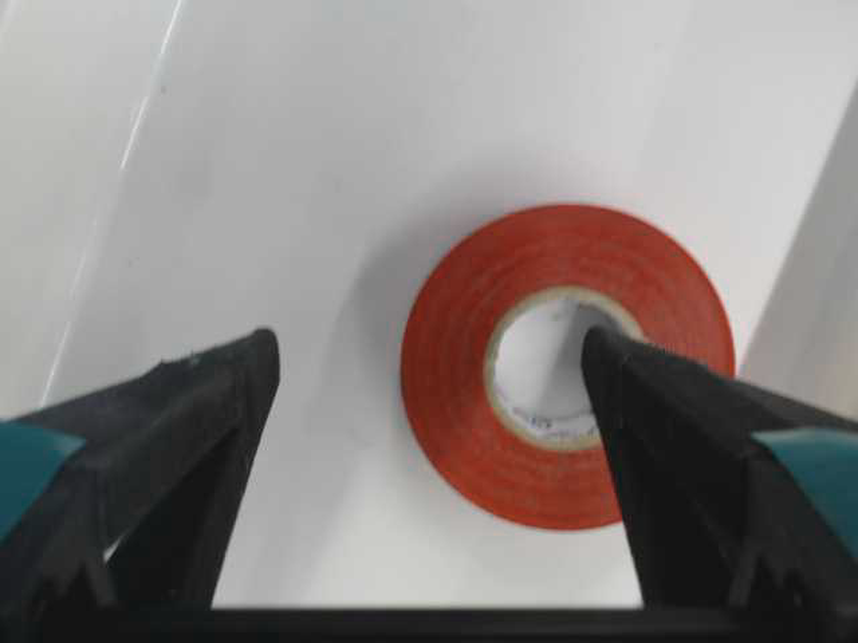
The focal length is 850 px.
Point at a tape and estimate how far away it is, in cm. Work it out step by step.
Position in the image: (577, 267)
Edge pixels: (454, 486), (654, 230)
Span in the image = sqrt((654 - 454)^2 + (486 - 230)^2) = 325 px
Real span ≈ 7.1 cm
Depth = focal length * real span / span in the image = 850 * 7.1 / 325 = 18.6 cm
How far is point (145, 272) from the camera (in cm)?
20.7
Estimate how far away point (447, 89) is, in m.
0.201
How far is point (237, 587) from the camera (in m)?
0.215
